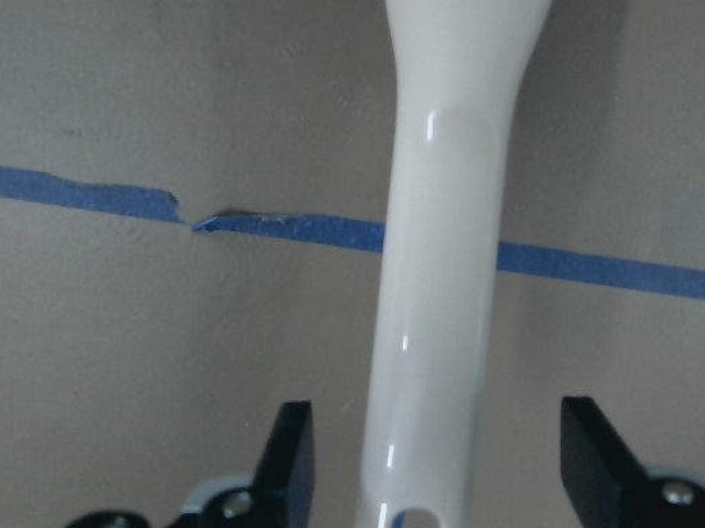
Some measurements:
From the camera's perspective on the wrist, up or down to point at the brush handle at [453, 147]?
up
